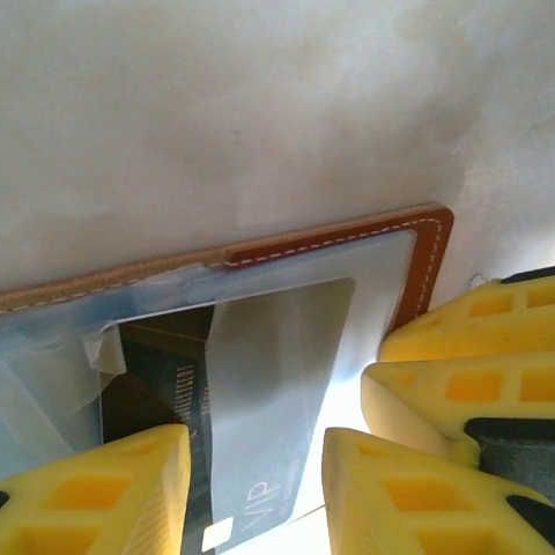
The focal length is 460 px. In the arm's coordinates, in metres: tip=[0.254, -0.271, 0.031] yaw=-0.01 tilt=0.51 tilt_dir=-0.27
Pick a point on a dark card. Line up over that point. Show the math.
Dark card: pixel (152, 387)
Spot straight below the gripper: (231, 408)
Error right in the picture ≈ -0.016 m
Error up in the picture ≈ 0.014 m
Picture right, in the arm's axes = (cos(yaw), sin(yaw)) = (cos(-0.01), sin(-0.01)) = (1.000, -0.010)
Picture up, in the arm's axes = (-sin(yaw), cos(yaw)) = (0.010, 1.000)
Move = error right * picture right + error up * picture up = -0.016 * (1.000, -0.010) + 0.014 * (0.010, 1.000) = (-0.016, 0.014) m
Target = tip + move = (0.254, -0.271) + (-0.016, 0.014) = (0.238, -0.257) m
Distance to move = sqrt((-0.016)^2 + 0.014^2) = 0.021 m
Lined up before the move (within 0.02 m)? 0.021 >= 0.02, so no
